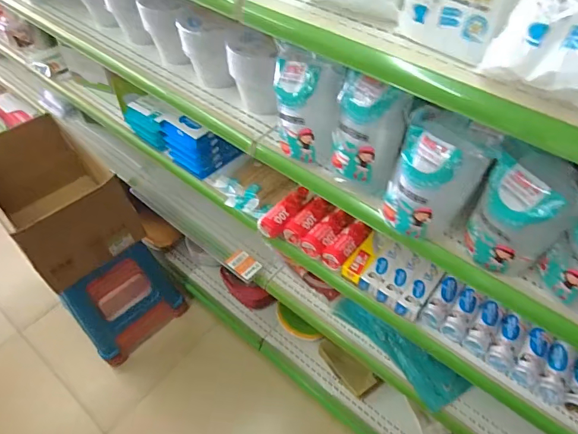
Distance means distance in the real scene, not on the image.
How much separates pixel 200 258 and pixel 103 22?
992 mm

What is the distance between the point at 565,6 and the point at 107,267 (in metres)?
1.543

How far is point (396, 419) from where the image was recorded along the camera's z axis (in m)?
1.432

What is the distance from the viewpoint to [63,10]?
4.361ft

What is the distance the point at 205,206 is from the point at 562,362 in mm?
1235

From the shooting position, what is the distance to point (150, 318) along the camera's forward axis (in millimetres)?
1853

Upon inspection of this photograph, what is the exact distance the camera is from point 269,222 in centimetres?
102.4

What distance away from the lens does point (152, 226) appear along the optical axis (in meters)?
1.871

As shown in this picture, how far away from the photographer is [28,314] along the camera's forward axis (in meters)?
2.245

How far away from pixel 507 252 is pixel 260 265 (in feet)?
2.900

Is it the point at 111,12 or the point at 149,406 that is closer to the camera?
the point at 111,12

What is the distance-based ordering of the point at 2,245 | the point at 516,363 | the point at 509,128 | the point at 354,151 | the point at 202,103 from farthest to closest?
the point at 2,245 > the point at 202,103 > the point at 516,363 > the point at 354,151 > the point at 509,128

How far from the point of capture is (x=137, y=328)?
1834 millimetres

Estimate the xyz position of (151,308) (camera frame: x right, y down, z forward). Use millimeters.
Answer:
(-611, 409, 1826)

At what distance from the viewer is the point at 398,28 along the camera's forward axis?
0.554 m

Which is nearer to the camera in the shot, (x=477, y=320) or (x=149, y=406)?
(x=477, y=320)

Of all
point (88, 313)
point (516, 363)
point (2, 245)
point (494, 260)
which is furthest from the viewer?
point (2, 245)

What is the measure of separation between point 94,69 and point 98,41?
381mm

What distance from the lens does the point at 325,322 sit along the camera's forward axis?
1.286m

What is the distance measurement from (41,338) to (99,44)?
1400 millimetres

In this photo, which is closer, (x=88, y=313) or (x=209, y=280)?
(x=88, y=313)

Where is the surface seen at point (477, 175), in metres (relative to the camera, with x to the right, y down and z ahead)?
(0.280, -0.062, 0.590)

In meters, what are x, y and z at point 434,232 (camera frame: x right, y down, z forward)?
(0.249, 0.027, 0.680)
